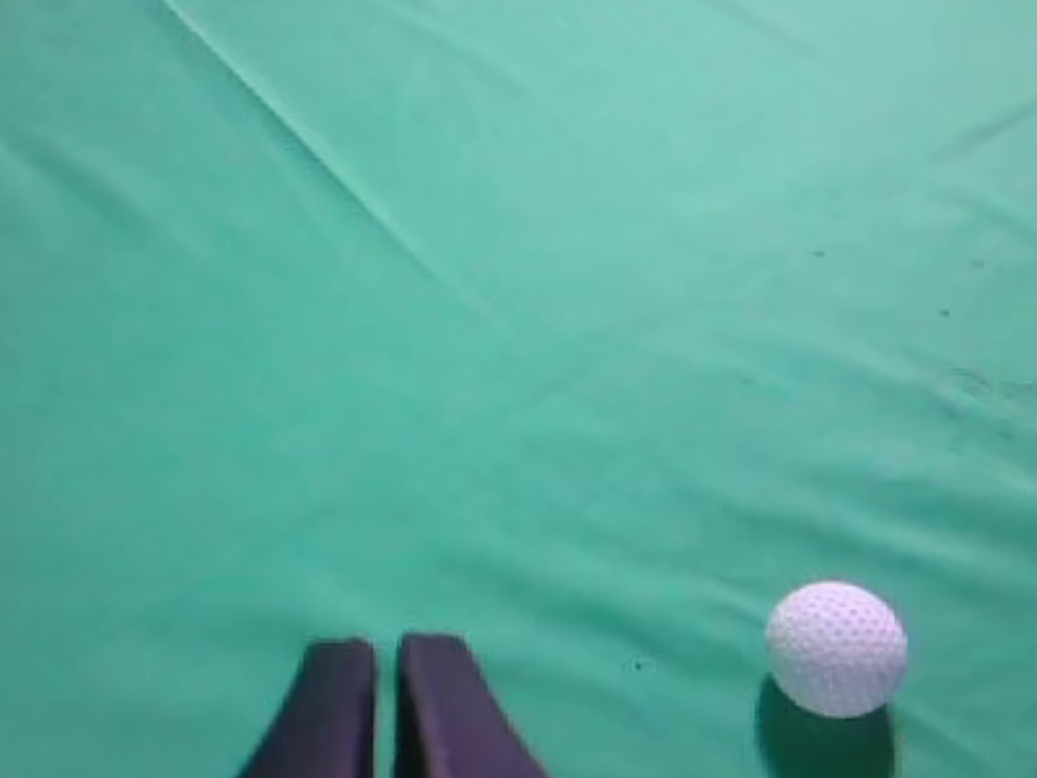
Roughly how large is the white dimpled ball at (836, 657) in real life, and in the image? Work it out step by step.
Real size ≈ 3.9 cm
Opposite edges: (836, 582), (836, 717)
Size in the image = 717 − 582 = 135 px
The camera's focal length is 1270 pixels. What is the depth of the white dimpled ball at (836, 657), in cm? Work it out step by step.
Depth = focal length × real size ÷ size in the image = 1270 × 3.9 ÷ 135 = 36.7 cm
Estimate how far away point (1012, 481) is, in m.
0.441
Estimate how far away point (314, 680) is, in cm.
10.6
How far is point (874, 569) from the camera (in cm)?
42.0
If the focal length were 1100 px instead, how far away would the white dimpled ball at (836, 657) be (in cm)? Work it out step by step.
Depth = focal length × real size ÷ size in the image = 1100 × 3.9 ÷ 135 = 31.8 cm
